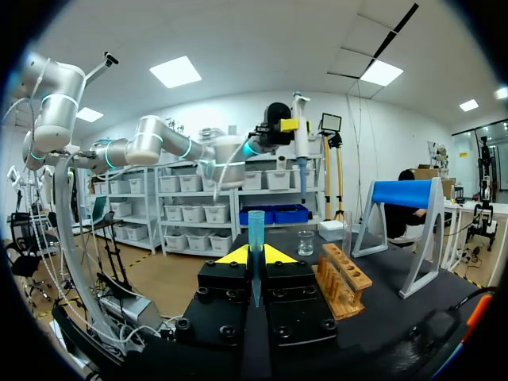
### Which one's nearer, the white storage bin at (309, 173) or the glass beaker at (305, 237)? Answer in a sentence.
It's the glass beaker.

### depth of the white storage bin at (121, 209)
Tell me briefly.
Roughly 226.6 centimetres from the viewpoint.

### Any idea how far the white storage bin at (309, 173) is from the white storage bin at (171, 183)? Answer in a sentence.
It comes to 188.0 centimetres.

